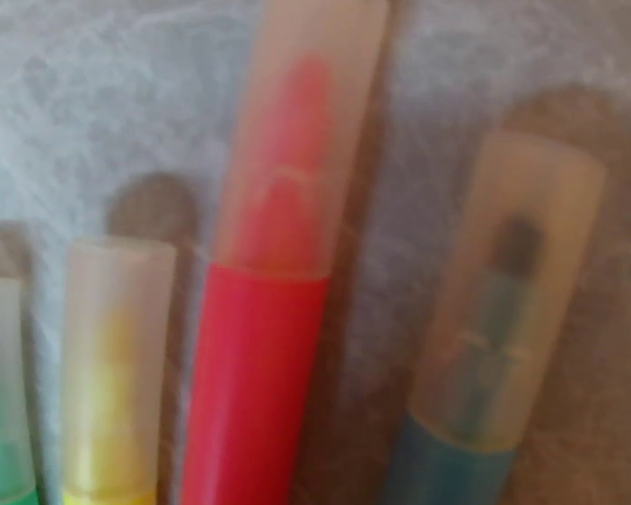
Checking: how far is the point at (x=235, y=20) from my camera right now? Tell me briefly. Answer: Estimated at 8.0 cm.
How far into the scene is the point at (x=368, y=66), counting from the camera? Answer in a sentence. Answer: It's about 7.5 cm away.
What depth does the camera see the point at (x=113, y=161) at? Answer in a sentence. Answer: It's about 8.5 cm away.
